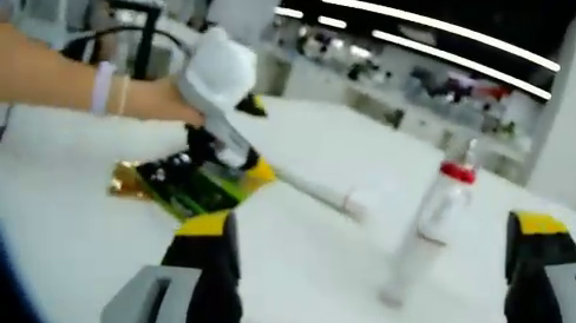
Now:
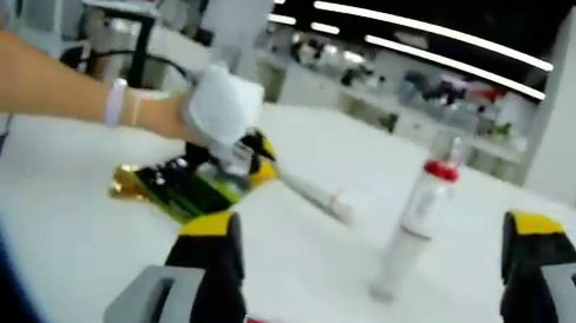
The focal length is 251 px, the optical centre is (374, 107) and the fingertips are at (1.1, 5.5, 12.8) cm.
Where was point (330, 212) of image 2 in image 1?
[344, 212]
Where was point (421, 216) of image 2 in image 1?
[438, 221]
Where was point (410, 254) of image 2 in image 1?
[424, 259]
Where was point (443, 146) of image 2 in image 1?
[458, 147]
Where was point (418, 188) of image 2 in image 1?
[434, 192]
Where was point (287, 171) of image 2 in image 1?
[290, 171]
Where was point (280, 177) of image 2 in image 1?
[282, 178]
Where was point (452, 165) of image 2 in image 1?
[469, 167]
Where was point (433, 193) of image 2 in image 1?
[450, 198]
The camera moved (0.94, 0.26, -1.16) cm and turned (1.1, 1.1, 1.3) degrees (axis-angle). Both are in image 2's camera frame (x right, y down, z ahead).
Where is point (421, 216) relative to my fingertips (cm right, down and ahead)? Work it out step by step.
In image 1: (438, 221)
Lens distortion: too large to triangulate
Depth by eye ≈ 17.8 cm
Right of the camera ≈ 3.7 cm
Down from the camera ≈ 8.4 cm
Offset = (right, down, depth) - fingertips = (3.7, 8.4, 17.8) - (1.1, 5.5, 12.8) = (2.6, 2.9, 5.0) cm
If I closed now, would that point be between the fingertips? no
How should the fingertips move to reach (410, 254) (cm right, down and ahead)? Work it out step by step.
In image 1: (424, 259)
Lens distortion: too large to triangulate
Depth by eye ≈ 17.4 cm
Right of the camera ≈ 2.9 cm
Down from the camera ≈ 11.7 cm
Offset = (right, down, depth) - fingertips = (2.9, 11.7, 17.4) - (1.1, 5.5, 12.8) = (1.8, 6.2, 4.6) cm
If I closed now, would that point be between the fingertips? no
